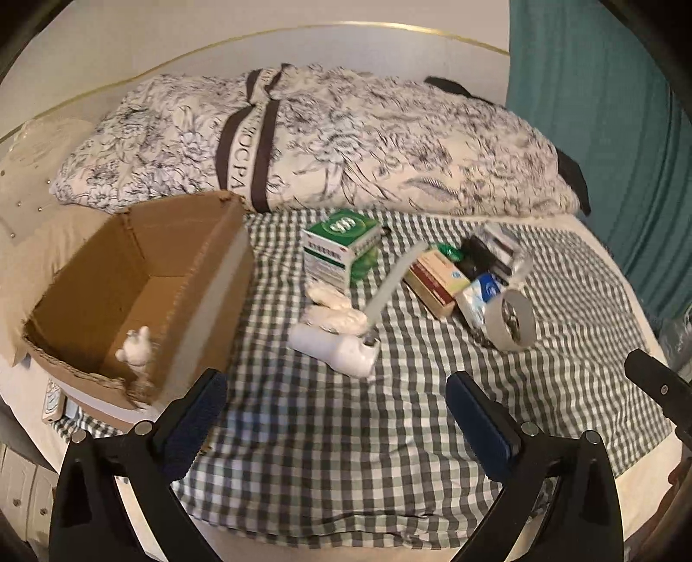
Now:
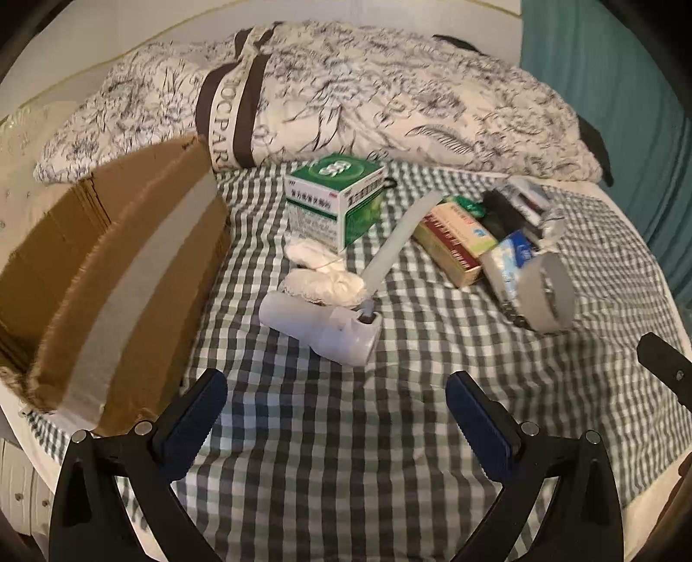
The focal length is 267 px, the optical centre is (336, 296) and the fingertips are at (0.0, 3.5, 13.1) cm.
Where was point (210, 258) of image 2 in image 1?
[244, 296]
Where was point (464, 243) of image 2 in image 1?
[442, 284]
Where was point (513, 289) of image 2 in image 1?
[481, 319]
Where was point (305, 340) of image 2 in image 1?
[323, 359]
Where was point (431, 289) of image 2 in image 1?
[417, 320]
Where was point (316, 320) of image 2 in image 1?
[333, 345]
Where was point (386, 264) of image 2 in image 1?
[382, 301]
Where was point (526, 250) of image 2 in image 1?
[492, 287]
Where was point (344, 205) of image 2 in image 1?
[351, 257]
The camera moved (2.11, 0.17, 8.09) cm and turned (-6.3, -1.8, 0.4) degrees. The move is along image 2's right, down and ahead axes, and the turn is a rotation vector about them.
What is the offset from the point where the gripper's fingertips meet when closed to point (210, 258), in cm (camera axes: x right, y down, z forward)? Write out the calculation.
Same point in image 1: (244, 296)
Lens distortion: too large to triangulate
Depth ≈ 25.0 cm
Right of the camera ≈ -12.9 cm
Down from the camera ≈ -3.9 cm
From the fingertips = (right, down, depth) − fingertips = (-12.9, -3.9, 25.0) − (0.0, 3.5, 13.1) = (-12.9, -7.4, 11.9) cm
Would closing now pinch that exact spot? no
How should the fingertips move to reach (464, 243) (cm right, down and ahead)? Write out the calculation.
Same point in image 1: (442, 284)
Lens distortion: too large to triangulate
Depth ≈ 25.7 cm
Right of the camera ≈ 13.6 cm
Down from the camera ≈ -5.7 cm
From the fingertips = (right, down, depth) − fingertips = (13.6, -5.7, 25.7) − (0.0, 3.5, 13.1) = (13.6, -9.2, 12.6) cm
Would closing now pinch that exact spot? no
